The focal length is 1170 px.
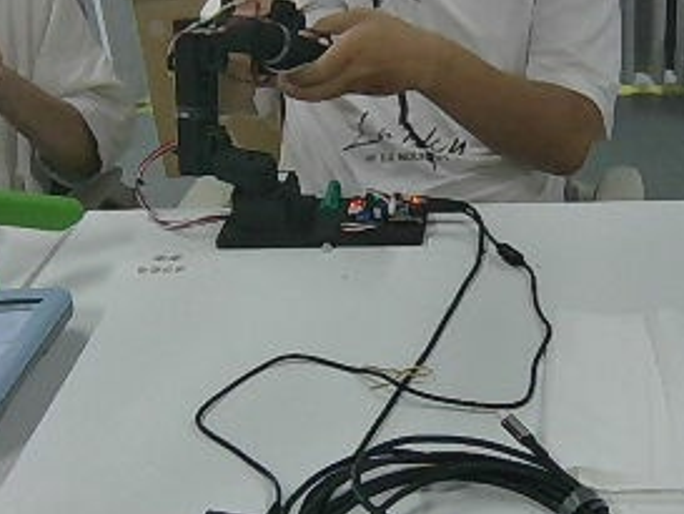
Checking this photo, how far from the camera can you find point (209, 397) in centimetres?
89.9

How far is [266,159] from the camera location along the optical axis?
3.667 feet

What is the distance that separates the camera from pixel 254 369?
0.93 metres

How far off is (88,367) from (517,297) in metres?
0.36

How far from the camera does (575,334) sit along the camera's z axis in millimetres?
915

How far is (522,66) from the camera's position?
1401 mm

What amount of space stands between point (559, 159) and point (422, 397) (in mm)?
566

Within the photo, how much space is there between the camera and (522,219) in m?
1.11

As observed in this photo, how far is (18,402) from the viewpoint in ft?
3.02

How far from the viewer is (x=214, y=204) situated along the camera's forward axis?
47.79 inches

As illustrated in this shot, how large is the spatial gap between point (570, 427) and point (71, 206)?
0.52 meters

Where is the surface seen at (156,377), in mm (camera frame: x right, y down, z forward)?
(-146, 95, 931)

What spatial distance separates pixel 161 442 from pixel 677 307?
42.4 cm

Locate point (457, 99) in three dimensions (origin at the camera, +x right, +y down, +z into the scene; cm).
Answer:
(12.3, -16.8, 124.4)

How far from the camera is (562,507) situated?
72.5 centimetres

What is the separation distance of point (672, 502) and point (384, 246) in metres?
0.42

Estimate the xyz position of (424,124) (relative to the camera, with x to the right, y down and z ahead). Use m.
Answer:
(0.097, -0.154, 1.358)

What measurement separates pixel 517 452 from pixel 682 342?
0.621 ft
